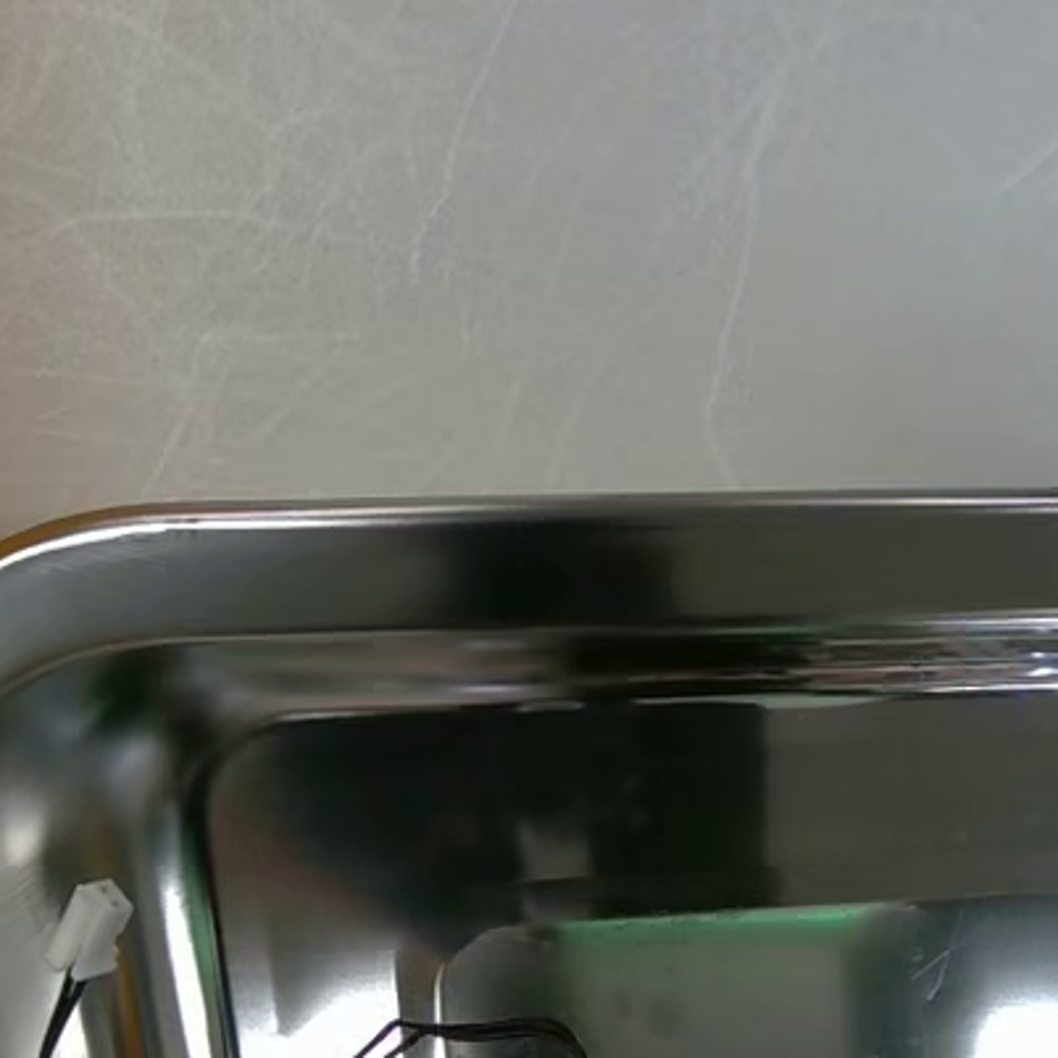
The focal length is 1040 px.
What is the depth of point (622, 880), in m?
0.136
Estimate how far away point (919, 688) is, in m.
0.132
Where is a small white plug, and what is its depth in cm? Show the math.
Location: (88, 935)
Endpoints: (74, 976), (114, 881)
Size in pixels = √((114 - 74)² + (976 - 881)²) = 103 px
True size ≈ 1.1 cm
Depth = focal length · true size / size in pixels = 1040 · 1.1 / 103 = 11.1 cm
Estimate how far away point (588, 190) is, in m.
0.114
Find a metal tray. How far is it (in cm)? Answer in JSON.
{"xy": [946, 869], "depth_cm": 14.1}
